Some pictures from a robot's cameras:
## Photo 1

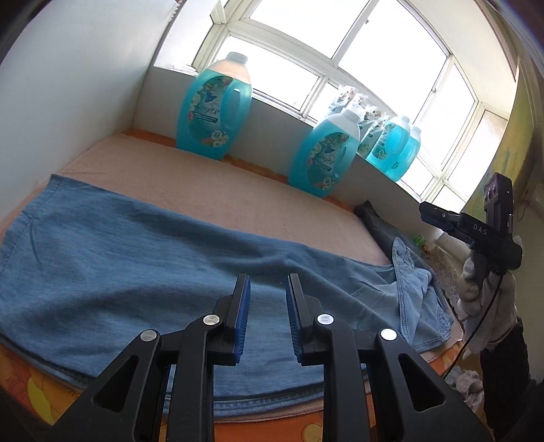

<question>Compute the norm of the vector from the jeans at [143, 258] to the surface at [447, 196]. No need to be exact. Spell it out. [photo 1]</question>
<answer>Ninety-five inches</answer>
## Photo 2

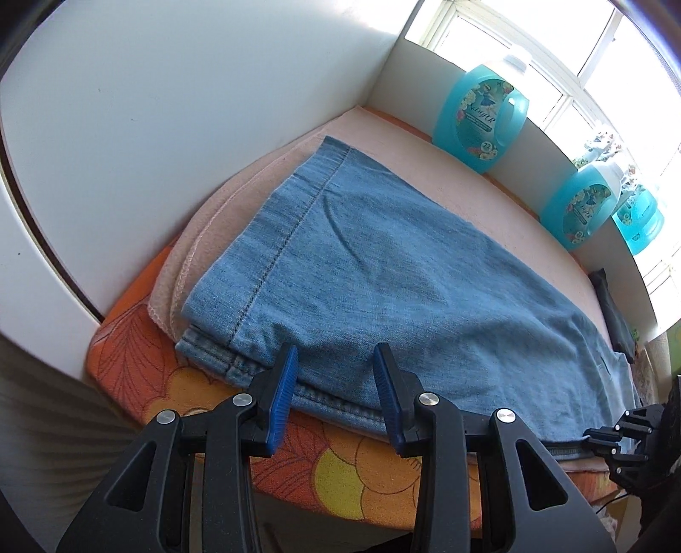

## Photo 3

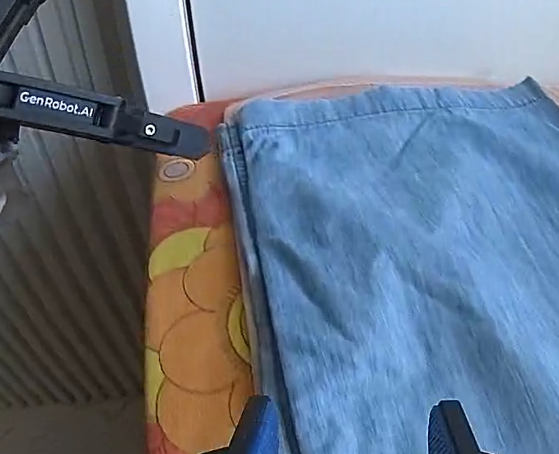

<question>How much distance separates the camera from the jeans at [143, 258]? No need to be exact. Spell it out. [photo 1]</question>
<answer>Eight inches</answer>
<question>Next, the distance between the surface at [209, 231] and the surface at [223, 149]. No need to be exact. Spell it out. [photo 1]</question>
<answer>Twelve inches</answer>
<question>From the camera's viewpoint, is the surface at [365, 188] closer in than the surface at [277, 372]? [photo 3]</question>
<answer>No</answer>
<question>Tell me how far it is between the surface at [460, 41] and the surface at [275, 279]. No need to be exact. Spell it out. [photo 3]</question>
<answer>Eleven inches</answer>
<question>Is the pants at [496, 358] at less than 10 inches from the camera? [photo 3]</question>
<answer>Yes</answer>
